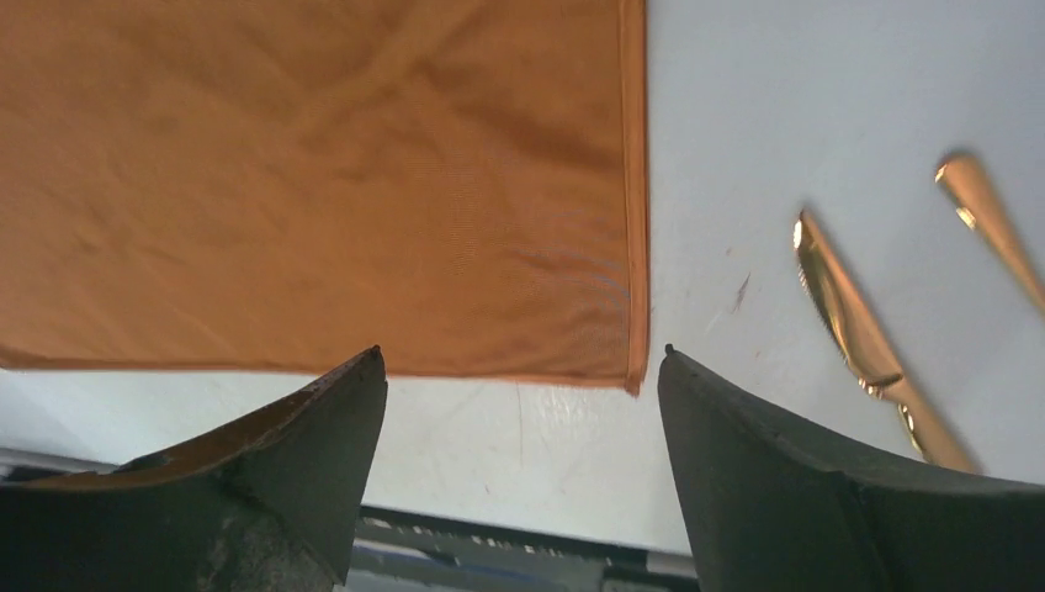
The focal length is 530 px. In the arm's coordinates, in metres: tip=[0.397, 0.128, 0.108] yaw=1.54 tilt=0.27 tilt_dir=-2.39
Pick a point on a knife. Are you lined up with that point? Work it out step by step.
Knife: pixel (869, 354)
Where the gripper would land: (565, 191)
Error right in the picture ~ 0.146 m
Error up in the picture ~ -0.070 m
Picture right, in the arm's axes = (cos(yaw), sin(yaw)) = (cos(1.54), sin(1.54)) = (0.031, 1.000)
Picture up, in the arm's axes = (-sin(yaw), cos(yaw)) = (-1.000, 0.031)
Move = error right * picture right + error up * picture up = 0.146 * (0.031, 1.000) + (-0.070) * (-1.000, 0.031) = (0.075, 0.144) m
Target = tip + move = (0.397, 0.128) + (0.075, 0.144) = (0.472, 0.272) m
Length of the move = sqrt(0.075**2 + 0.144**2) = 0.162 m
Lined up (within 0.02 m)? 0.162 >= 0.02, so no
